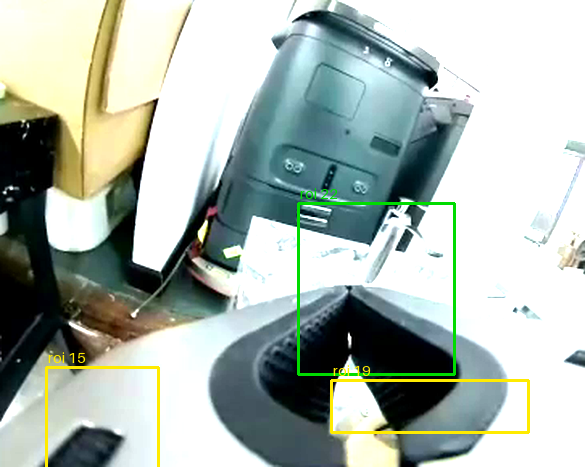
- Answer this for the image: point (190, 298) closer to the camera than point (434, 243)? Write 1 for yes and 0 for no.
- 0
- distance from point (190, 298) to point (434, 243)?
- 81.1 cm
